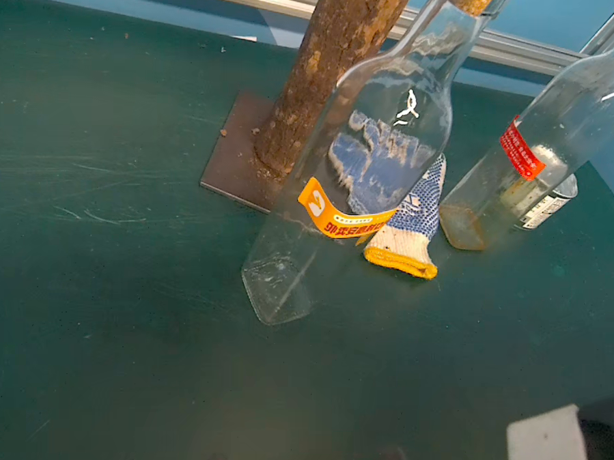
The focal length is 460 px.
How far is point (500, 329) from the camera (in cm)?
42.8
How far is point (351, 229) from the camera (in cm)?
26.3
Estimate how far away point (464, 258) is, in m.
0.47
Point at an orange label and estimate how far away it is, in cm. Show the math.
Pixel: (339, 224)
Edge pixels: (298, 198), (378, 229)
Apparent span = sqrt((378 - 298)^2 + (229 - 198)^2) = 86 px
Physical span: about 4.9 cm
Depth = focal length * physical span / apparent span = 460 * 4.9 / 86 = 26.2 cm
